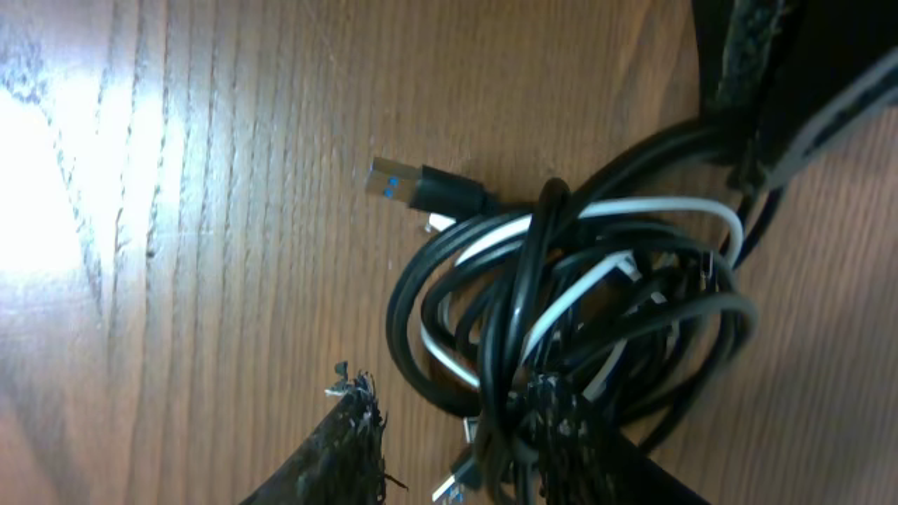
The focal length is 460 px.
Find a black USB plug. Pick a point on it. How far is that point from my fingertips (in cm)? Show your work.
Where the fingertips would meet: pixel (443, 417), depth ≈ 9.5 cm
Black USB plug: pixel (438, 191), depth ≈ 15.4 cm
Forward = object depth - fingertip depth = 15.4 - 9.5 = 5.9 cm
Right of the fingertips ≈ -0.2 cm
Down from the fingertips ≈ -5.5 cm
Total distance = sqrt(forward^2 + right^2 + down^2) = sqrt(5.9^2 + (-0.2)^2 + (-5.5)^2) = 8.1 cm
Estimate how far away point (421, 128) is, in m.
0.164
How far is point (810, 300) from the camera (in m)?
0.204
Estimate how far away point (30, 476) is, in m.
0.161
